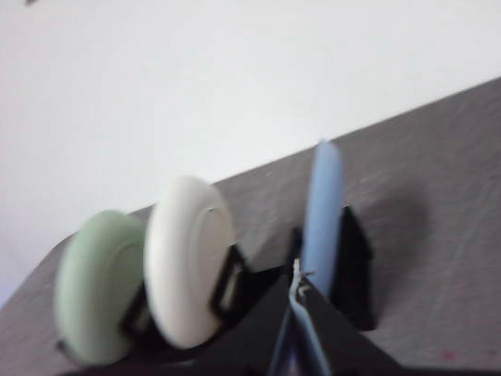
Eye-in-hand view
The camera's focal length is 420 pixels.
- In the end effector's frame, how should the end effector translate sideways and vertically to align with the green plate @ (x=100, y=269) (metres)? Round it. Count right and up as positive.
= (-0.22, -0.17)
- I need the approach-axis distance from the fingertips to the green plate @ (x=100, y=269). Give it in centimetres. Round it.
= 31
